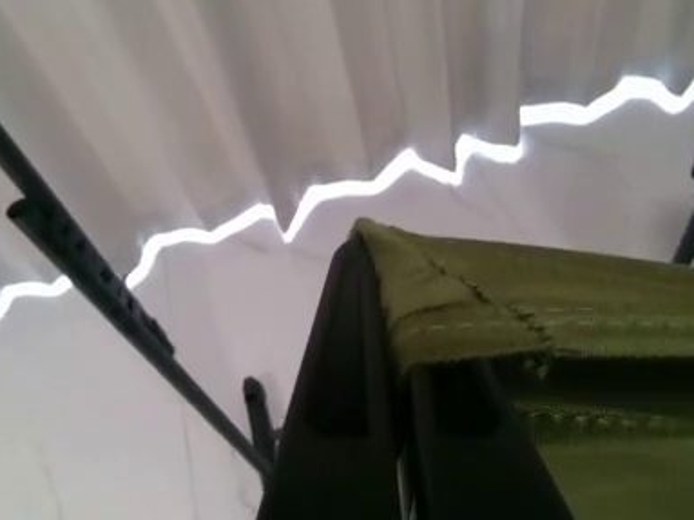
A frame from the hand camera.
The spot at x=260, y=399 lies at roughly 1.128 m from the camera.
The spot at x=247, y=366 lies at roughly 1.205 m from the camera.
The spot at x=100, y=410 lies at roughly 1.201 m from the camera.
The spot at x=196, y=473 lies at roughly 1.083 m from the camera.
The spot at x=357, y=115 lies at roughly 1.286 m from the camera.
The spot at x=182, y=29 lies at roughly 1.064 m from the camera.
